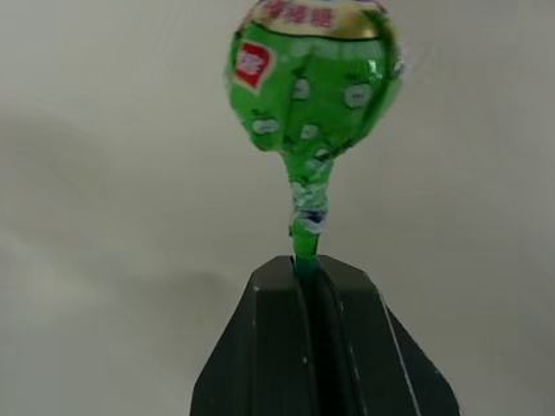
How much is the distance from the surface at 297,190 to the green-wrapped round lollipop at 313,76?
Approximately 19 millimetres.
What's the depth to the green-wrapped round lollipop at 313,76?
79 millimetres, roughly.
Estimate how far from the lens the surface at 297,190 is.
Around 88 millimetres.
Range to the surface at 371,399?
60 millimetres, roughly.
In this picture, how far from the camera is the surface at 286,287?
The depth is 76 millimetres.
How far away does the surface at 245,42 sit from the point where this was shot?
It's 83 millimetres away.
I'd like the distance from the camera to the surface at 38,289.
Somewhere near 112 millimetres.
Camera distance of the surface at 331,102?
81 millimetres from the camera.
